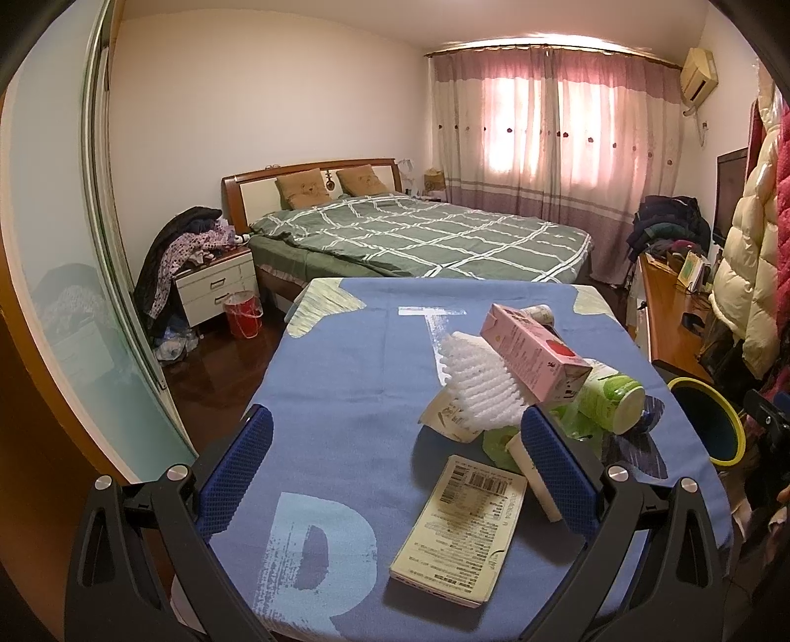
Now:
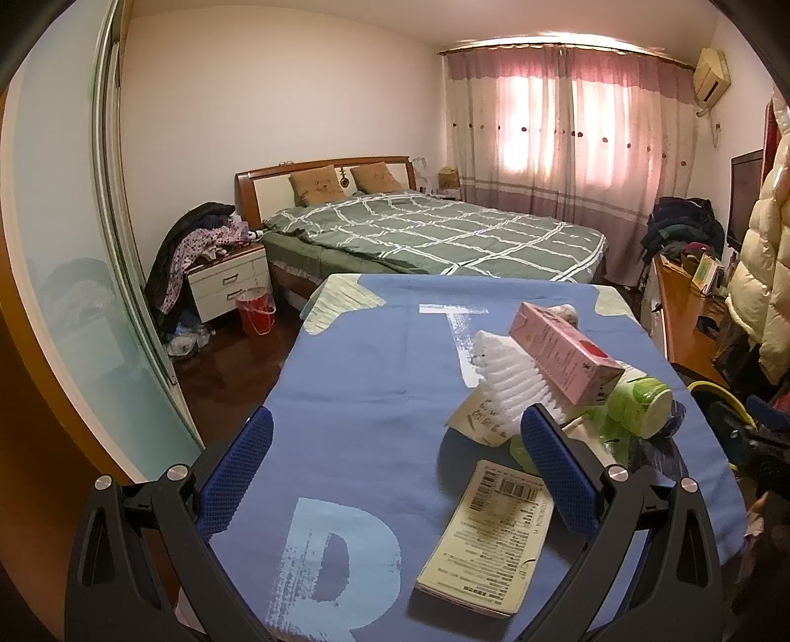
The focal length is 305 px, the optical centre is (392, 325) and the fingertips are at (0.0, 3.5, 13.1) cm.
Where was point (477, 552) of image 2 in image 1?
[447, 542]
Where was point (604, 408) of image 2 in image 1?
[574, 405]
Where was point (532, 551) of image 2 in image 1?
[501, 542]
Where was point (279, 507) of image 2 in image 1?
[264, 502]
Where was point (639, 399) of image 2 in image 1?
[610, 396]
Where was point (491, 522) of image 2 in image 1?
[460, 514]
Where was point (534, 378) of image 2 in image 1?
[502, 377]
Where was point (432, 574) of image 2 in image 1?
[404, 562]
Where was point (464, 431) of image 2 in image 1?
[437, 428]
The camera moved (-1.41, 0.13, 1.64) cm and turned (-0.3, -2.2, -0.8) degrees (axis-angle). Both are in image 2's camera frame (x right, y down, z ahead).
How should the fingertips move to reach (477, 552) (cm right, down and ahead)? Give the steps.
Match in image 1: (447, 542)
Lens distortion: too large to triangulate
Depth ≈ 16.2 cm
Right of the camera ≈ 5.9 cm
Down from the camera ≈ 15.7 cm
From the fingertips = (right, down, depth) - fingertips = (5.9, 15.7, 16.2) - (0.0, 3.5, 13.1) = (5.9, 12.2, 3.1) cm
Between the fingers? no
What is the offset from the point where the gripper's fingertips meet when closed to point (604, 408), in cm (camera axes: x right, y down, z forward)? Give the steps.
Match in image 1: (574, 405)
Lens distortion: too large to triangulate
Depth ≈ 24.6 cm
Right of the camera ≈ 21.5 cm
Down from the camera ≈ 8.4 cm
From the fingertips = (right, down, depth) - fingertips = (21.5, 8.4, 24.6) - (0.0, 3.5, 13.1) = (21.5, 4.9, 11.5) cm
Between the fingers? no
